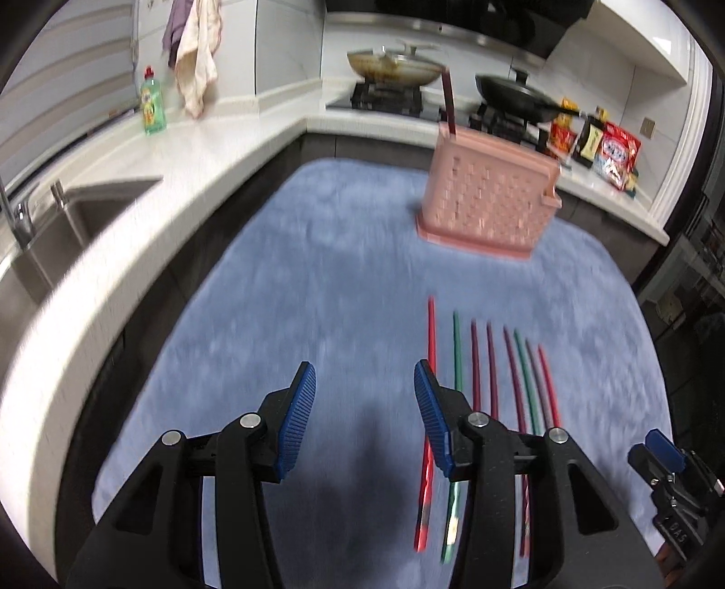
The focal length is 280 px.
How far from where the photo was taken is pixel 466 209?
0.318 meters

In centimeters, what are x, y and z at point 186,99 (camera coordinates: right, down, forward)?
(-48.9, -53.9, 51.2)

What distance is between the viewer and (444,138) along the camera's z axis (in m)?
0.264

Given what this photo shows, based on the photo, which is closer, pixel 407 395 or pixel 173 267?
pixel 407 395

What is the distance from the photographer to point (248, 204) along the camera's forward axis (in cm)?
44.7

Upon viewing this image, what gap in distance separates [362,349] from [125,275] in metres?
0.247

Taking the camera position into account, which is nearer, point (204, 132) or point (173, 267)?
point (173, 267)

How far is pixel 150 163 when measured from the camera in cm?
38.0

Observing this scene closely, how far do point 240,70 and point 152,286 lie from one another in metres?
0.610

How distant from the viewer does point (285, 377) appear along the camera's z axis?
218mm

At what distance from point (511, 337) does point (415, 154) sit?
1.739 feet

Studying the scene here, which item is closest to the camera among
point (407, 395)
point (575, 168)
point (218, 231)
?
point (407, 395)

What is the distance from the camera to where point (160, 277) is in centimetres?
26.8

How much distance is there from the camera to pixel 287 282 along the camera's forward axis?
11.26 inches

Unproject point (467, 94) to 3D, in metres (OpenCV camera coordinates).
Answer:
(0.442, -0.842, 0.897)

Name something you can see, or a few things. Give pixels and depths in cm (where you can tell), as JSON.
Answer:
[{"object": "sink", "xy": [91, 218]}, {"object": "blue mat", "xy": [317, 272], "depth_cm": 30.1}, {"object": "pink perforated basket", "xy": [490, 200], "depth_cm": 30.1}, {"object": "green soap bottle", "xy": [153, 102]}]

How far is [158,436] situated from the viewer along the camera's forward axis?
163 mm

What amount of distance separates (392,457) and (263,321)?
0.166 meters
